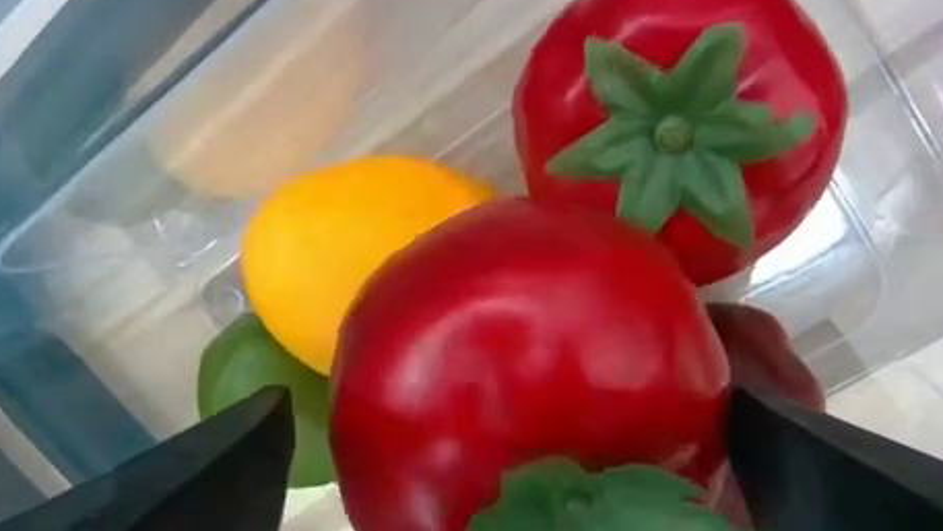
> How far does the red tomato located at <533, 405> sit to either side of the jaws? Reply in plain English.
The left/right gap between the gripper fingers and the red tomato located at <533, 405> measures 0.1cm right.
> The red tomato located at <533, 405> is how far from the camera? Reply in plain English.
The distance between the lens and the red tomato located at <533, 405> is 9.3cm.
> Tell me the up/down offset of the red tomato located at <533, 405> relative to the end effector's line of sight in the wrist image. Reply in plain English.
Relative to where the jaws point in the wrist view, the red tomato located at <533, 405> is 0.9cm up.
